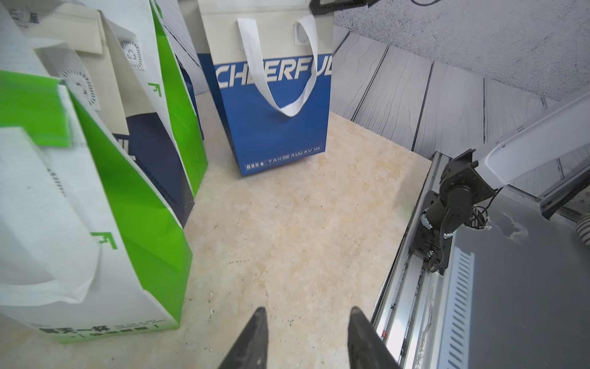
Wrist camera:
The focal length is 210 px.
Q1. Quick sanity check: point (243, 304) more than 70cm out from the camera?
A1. no

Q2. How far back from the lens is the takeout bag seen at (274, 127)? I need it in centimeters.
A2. 37.3cm

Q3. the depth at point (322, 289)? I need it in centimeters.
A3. 32.7cm

